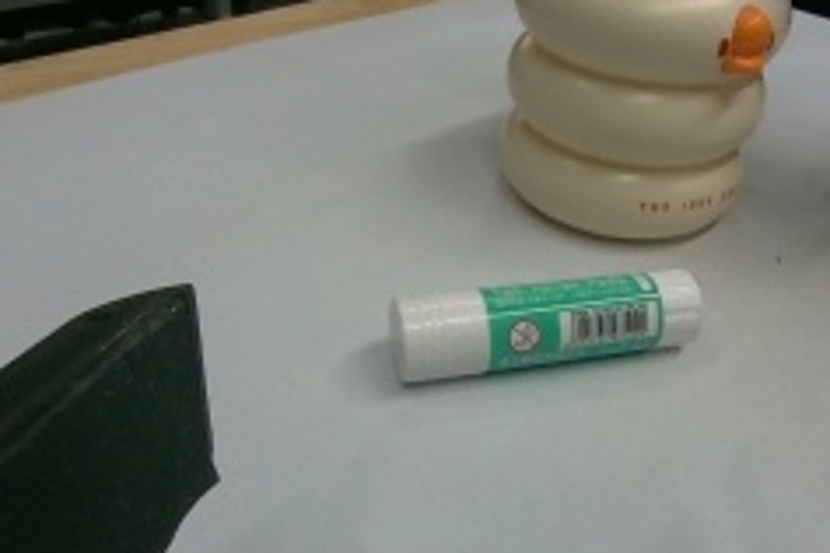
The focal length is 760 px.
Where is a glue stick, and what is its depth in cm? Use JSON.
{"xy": [495, 330], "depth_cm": 22.1}
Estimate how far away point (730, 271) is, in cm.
29.6
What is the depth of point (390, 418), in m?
0.217
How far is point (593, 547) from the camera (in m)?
0.189
